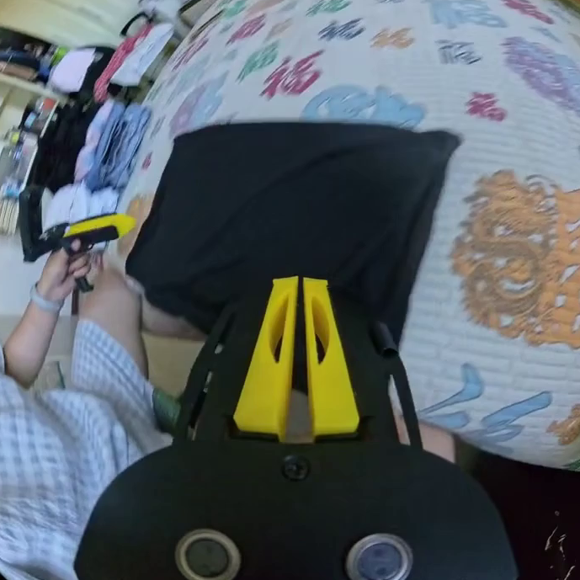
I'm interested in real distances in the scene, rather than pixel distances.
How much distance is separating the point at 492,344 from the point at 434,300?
65 millimetres

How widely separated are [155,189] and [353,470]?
528 mm

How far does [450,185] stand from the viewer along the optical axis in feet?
0.564

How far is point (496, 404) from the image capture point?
141mm

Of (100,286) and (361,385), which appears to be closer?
(361,385)

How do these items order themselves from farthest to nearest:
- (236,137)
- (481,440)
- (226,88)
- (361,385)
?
(226,88) → (236,137) → (481,440) → (361,385)

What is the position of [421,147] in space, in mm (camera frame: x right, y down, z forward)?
(121, -132, 175)

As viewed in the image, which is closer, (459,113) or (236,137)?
(459,113)

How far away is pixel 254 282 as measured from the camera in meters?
0.262

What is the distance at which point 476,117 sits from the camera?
0.153 metres

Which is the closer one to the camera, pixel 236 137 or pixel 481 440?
pixel 481 440

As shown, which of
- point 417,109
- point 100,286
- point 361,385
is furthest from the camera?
point 100,286

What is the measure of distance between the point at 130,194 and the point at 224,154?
1.170 feet

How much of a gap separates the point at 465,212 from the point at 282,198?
7.11 inches

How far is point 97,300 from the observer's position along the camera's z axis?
39.1 centimetres

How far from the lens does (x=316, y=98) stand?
24.3cm

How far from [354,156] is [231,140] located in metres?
0.178

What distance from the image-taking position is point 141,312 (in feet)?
1.569

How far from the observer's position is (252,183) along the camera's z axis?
26.0cm

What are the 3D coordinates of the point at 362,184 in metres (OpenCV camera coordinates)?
(0.067, -0.098, 0.200)

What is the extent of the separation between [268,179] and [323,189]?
0.071m

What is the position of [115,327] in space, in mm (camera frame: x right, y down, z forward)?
(-343, 73, 389)

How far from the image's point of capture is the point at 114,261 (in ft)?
1.524
